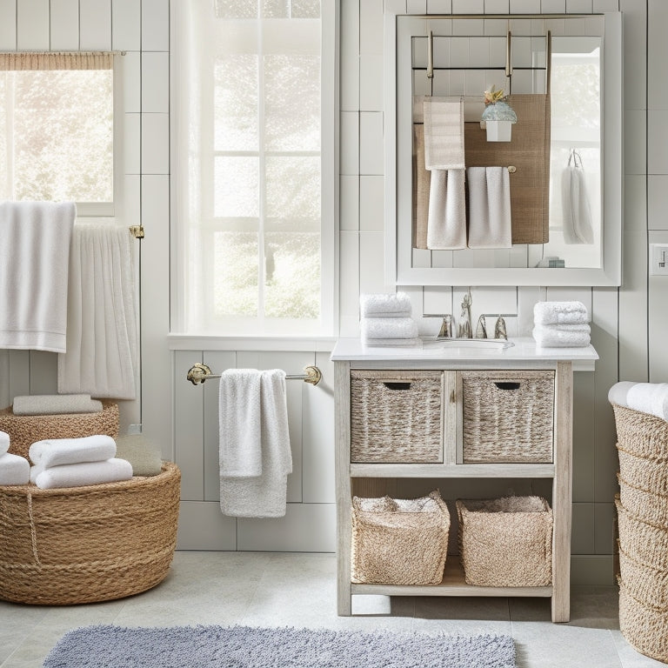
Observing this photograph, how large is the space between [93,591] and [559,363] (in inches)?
61.1

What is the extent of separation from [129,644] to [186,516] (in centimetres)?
82

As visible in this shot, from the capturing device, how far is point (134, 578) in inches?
104

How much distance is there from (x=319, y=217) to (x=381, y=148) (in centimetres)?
33

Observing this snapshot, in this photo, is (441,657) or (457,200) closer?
(441,657)

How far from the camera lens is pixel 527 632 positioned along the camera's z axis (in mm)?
2445

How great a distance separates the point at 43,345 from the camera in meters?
2.88

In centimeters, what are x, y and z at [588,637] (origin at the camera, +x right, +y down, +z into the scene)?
(72, 86, 242)

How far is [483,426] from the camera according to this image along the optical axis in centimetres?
251

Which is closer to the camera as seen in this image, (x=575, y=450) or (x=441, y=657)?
(x=441, y=657)

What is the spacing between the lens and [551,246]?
289 cm

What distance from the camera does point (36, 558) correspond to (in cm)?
253

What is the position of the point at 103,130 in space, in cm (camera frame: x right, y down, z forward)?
(-83, -73, 308)

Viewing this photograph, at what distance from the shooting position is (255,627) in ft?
8.02

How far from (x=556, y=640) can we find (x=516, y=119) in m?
1.63

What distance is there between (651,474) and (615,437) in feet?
2.26

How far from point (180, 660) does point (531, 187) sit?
182 cm

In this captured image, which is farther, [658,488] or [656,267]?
[656,267]

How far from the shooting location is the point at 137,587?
105 inches

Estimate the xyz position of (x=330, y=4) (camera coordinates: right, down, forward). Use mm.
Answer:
(-10, -1132, 2936)

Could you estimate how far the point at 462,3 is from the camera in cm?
289
